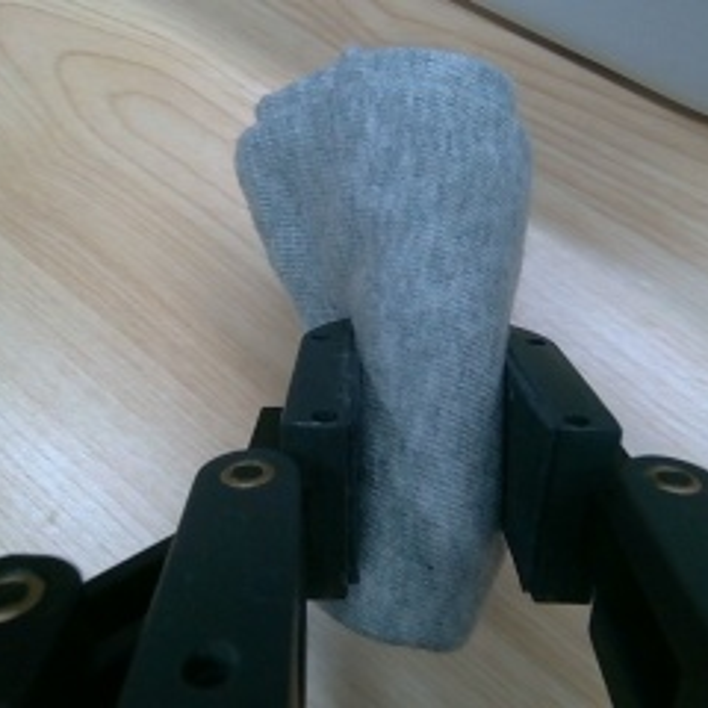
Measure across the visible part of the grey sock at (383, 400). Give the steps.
True span ~ 7.9 cm
Endpoints: (383, 51), (383, 638)
Apparent span = 638 - 51 = 587 px
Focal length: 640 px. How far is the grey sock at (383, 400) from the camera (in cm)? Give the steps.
Depth = focal length * true span / apparent span = 640 * 7.9 / 587 = 8.6 cm
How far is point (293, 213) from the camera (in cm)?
10.2
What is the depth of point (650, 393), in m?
0.137
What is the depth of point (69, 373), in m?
0.146
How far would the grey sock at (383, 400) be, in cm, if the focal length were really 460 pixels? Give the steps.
Depth = focal length * true span / apparent span = 460 * 7.9 / 587 = 6.2 cm
